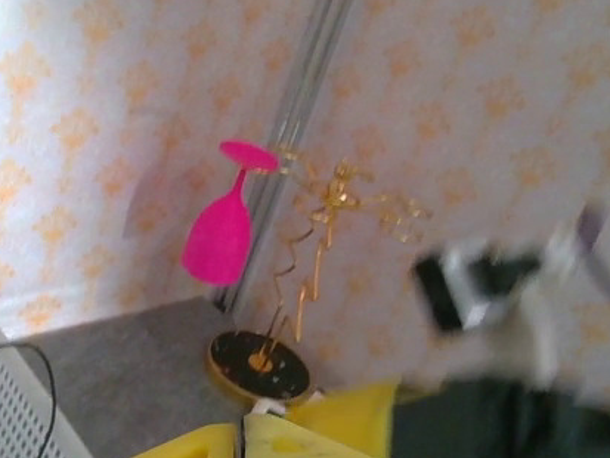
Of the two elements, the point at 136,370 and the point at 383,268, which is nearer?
the point at 136,370

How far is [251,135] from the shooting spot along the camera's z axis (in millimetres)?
864

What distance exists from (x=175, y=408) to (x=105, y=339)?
0.484 ft

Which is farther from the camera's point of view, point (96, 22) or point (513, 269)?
point (96, 22)

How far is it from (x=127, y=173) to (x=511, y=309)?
1.857 feet

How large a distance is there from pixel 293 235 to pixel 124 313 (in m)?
0.286

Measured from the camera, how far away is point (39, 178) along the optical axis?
62.7 centimetres

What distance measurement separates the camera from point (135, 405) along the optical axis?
2.245 feet

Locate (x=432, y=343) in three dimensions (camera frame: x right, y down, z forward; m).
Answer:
(0.169, 0.154, 0.803)

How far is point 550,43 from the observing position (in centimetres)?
68.5

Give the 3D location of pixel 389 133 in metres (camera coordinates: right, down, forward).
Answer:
(0.113, -0.130, 0.812)

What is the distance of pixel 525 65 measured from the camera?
70.3cm

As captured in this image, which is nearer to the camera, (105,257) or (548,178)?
(548,178)

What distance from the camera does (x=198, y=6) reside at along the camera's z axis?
0.675 metres

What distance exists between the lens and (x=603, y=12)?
65.3cm

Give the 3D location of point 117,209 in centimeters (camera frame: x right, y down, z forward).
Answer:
(-24.5, -2.6, 73.7)

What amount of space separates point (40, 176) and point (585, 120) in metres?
0.609

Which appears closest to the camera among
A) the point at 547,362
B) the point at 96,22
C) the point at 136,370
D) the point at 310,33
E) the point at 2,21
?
the point at 547,362

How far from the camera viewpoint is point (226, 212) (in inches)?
27.98

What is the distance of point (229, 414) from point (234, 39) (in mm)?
482

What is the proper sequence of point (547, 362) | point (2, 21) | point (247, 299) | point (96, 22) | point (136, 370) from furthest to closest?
point (247, 299) > point (136, 370) > point (96, 22) > point (2, 21) > point (547, 362)

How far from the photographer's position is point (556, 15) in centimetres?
67.8

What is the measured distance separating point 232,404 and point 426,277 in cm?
54.4
